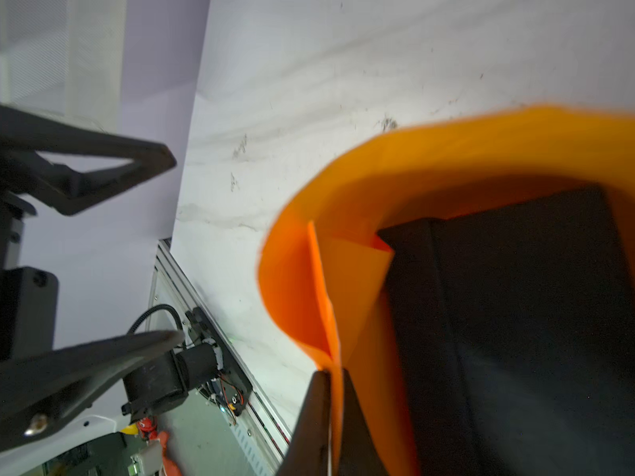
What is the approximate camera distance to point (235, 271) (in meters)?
0.451

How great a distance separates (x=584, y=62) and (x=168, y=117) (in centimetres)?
60.6

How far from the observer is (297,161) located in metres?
0.341

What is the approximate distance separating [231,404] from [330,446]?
0.465 m

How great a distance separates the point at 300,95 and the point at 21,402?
1.080ft

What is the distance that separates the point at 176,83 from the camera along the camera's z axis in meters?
0.510

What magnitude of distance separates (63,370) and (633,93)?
0.308 metres

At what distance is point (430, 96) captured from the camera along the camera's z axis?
23.0 cm

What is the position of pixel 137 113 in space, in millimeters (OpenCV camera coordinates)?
(-330, -216, 501)

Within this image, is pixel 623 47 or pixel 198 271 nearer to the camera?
pixel 623 47

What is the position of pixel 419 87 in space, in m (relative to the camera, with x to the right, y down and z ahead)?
(0.092, -0.128, 0.235)

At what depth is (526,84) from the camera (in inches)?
7.32

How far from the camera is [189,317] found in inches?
20.57

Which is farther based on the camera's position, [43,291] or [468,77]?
[468,77]

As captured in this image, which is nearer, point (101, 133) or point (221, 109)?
point (101, 133)

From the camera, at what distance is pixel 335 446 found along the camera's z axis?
0.217ft

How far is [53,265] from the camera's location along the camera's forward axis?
1.782 feet

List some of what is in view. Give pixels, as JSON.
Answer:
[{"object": "gift box", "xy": [529, 329]}]
